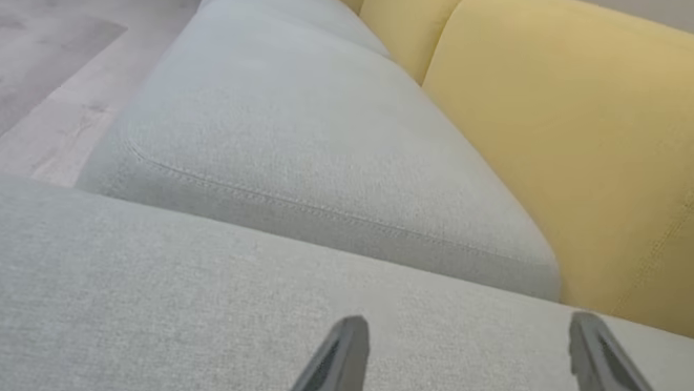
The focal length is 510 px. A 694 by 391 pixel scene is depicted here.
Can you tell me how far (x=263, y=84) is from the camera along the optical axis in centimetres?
77.0

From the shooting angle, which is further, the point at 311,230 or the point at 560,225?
the point at 560,225

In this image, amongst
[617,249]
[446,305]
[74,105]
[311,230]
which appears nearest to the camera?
[446,305]

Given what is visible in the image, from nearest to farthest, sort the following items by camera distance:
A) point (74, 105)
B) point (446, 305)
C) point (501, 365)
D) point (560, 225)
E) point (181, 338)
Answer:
1. point (181, 338)
2. point (501, 365)
3. point (446, 305)
4. point (560, 225)
5. point (74, 105)

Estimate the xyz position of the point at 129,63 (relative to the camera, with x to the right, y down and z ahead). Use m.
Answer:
(-0.662, -0.399, 1.870)

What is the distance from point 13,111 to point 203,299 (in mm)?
1216

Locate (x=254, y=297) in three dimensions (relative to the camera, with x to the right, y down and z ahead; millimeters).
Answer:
(-51, 58, 299)

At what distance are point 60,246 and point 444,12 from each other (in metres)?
1.49

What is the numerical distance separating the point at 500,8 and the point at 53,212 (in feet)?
3.70

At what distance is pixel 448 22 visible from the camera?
1.52m

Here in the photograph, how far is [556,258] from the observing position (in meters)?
0.73

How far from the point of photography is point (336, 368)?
8.9cm

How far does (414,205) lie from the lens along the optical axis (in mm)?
604

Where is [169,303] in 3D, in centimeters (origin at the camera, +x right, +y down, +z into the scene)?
(-8.7, 5.5, 27.6)

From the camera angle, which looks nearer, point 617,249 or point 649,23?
point 617,249

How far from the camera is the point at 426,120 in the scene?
97.5 cm

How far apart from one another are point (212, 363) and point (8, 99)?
4.362 ft

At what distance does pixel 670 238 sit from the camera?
57.6 cm

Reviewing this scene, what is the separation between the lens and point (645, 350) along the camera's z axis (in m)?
0.39

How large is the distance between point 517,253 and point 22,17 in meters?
1.87

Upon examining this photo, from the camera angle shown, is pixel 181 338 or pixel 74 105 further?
pixel 74 105

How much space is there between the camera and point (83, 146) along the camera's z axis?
4.112 feet

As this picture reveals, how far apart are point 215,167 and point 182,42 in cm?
46.5
